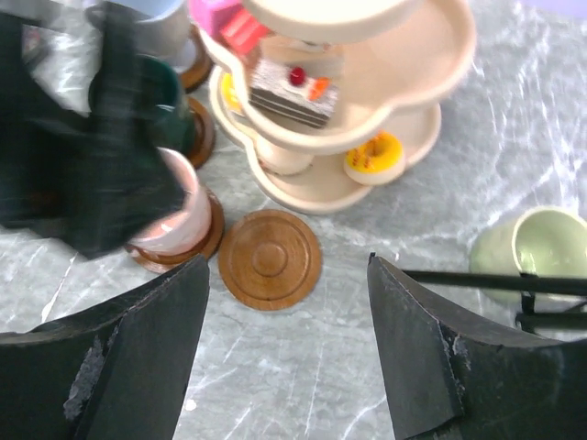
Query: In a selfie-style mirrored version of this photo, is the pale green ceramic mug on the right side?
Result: no
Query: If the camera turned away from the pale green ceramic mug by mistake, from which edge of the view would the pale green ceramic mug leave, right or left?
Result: right
